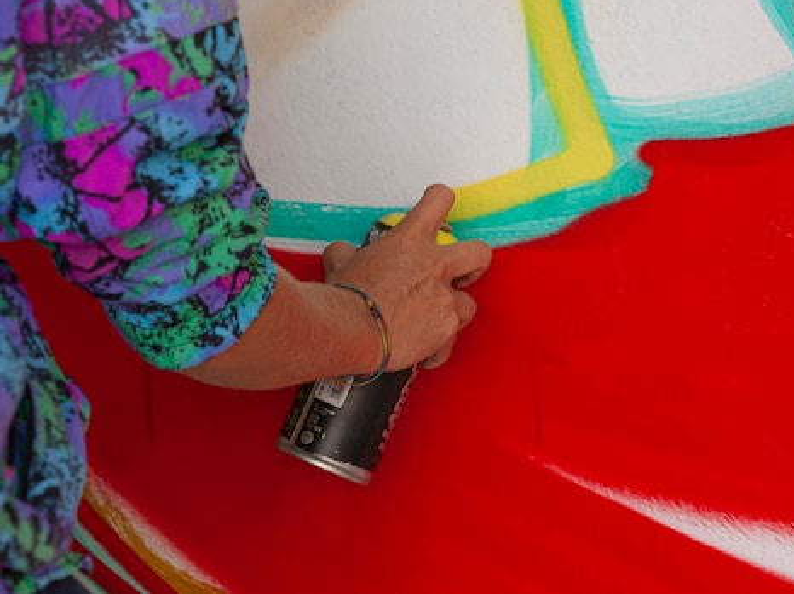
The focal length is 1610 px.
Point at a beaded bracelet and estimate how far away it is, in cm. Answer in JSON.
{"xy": [380, 334], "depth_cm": 109.0}
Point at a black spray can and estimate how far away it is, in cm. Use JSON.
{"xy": [350, 411], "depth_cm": 111.7}
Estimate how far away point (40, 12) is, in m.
0.84
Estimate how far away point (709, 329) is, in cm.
116.6
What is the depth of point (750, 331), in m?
1.16
